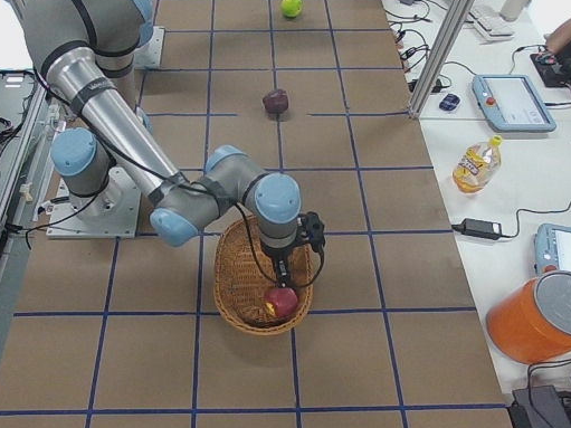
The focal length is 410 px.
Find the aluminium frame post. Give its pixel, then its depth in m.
(434, 74), 1.255 m
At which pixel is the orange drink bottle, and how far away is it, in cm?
(479, 162), 125.1 cm
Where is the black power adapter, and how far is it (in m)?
(488, 229), 1.255 m
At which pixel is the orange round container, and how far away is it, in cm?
(549, 316), 91.6 cm
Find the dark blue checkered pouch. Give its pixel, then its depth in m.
(449, 102), 1.526 m
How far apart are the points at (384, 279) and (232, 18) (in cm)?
127.8
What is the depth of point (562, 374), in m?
1.05
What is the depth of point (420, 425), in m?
0.93
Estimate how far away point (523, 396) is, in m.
0.96
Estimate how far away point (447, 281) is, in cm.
109.9
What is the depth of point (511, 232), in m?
1.26
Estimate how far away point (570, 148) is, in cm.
144.1
